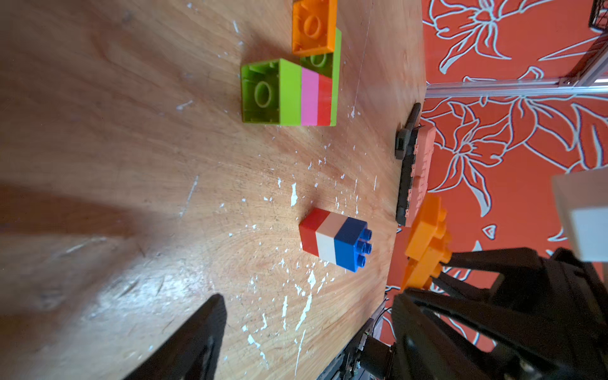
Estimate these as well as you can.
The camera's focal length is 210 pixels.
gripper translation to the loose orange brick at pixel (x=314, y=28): Right: 5 mm, up: 112 mm and forward: 116 mm
